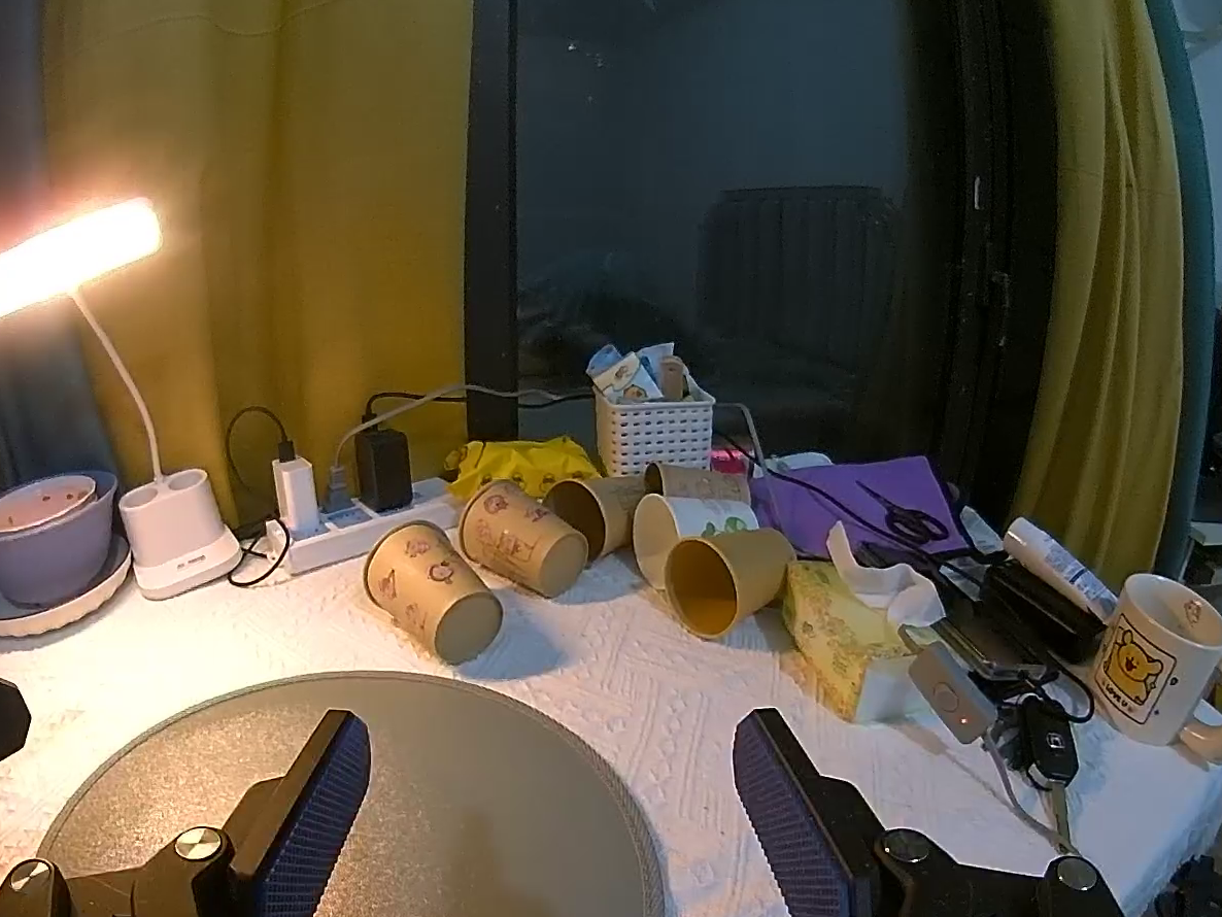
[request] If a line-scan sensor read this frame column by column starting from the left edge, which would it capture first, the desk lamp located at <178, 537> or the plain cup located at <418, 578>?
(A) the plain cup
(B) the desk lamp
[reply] B
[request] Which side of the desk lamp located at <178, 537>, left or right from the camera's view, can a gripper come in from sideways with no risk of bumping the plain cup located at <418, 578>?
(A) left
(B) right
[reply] A
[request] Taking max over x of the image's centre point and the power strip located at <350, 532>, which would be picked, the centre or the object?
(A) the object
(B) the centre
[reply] B
